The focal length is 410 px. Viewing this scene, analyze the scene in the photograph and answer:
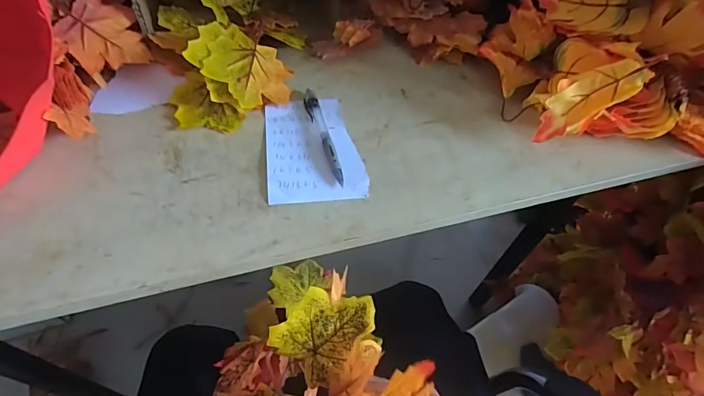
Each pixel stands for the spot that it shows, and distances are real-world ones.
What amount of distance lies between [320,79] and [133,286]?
29.7cm

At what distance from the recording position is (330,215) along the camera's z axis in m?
0.372

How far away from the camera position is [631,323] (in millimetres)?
552

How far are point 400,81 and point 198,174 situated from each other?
25.6 cm

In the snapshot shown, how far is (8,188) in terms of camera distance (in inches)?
14.21

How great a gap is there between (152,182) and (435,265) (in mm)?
930

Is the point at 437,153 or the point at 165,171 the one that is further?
the point at 437,153

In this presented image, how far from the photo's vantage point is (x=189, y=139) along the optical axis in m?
0.416

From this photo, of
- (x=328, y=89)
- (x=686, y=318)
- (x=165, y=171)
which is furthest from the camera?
(x=686, y=318)

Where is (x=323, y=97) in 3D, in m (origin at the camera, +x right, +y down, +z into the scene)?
(-0.032, -0.112, 0.460)

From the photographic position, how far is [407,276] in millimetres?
1264

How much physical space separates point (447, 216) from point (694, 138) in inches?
12.07

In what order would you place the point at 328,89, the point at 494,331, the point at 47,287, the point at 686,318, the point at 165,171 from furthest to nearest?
the point at 494,331
the point at 686,318
the point at 328,89
the point at 165,171
the point at 47,287

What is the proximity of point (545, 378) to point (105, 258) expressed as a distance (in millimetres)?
488

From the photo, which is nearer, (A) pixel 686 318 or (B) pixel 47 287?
(B) pixel 47 287

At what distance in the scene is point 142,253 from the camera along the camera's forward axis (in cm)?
33.8

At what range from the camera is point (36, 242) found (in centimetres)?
33.8

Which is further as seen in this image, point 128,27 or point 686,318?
point 686,318

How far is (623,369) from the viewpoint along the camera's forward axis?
646mm

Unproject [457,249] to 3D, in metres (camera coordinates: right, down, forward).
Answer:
(0.295, 0.144, 1.150)

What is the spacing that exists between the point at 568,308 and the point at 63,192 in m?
0.886

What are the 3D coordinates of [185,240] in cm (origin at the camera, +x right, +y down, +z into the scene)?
(-14.1, 3.6, 34.9)

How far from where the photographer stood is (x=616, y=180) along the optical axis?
1.386 ft
